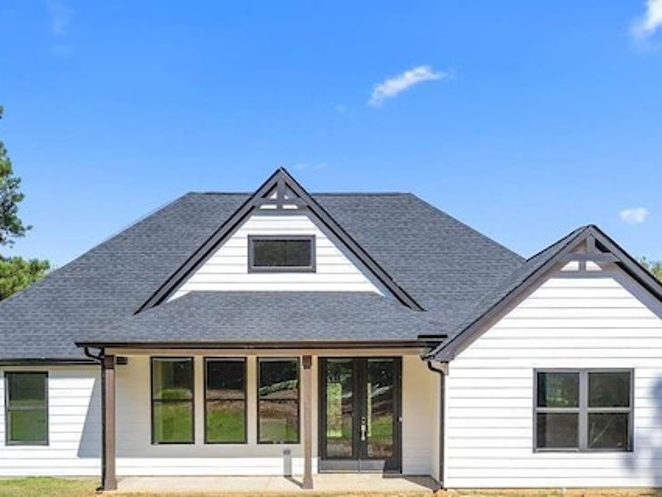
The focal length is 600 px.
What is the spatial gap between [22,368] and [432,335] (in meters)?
8.41

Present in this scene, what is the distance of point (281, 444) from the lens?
40.8ft

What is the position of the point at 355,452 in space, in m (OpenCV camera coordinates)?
(0.51, 4.19, 12.41)

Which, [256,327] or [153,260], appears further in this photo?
[153,260]

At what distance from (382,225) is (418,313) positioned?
4.01 m

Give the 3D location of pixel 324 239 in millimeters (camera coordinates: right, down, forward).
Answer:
(-142, -207, 13352)

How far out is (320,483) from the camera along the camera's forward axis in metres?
11.5

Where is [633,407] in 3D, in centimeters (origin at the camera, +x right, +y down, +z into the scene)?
(555, 292, 1124)

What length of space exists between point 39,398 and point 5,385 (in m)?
0.75

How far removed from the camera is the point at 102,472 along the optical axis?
11607 mm

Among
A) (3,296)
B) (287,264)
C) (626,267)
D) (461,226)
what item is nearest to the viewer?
(626,267)

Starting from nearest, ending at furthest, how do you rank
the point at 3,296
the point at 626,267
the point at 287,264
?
1. the point at 626,267
2. the point at 287,264
3. the point at 3,296

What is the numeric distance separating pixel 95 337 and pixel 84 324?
6.89ft

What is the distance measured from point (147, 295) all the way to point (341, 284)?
4.55 meters

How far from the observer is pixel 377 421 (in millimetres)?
12454

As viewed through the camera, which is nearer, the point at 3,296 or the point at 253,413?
the point at 253,413

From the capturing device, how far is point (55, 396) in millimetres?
12446

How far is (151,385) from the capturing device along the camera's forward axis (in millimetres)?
12452

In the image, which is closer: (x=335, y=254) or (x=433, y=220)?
(x=335, y=254)

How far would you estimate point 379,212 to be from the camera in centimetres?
1672

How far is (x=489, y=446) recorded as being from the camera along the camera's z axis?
36.6 feet

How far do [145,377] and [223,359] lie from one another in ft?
5.43

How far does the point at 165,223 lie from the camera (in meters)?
16.2
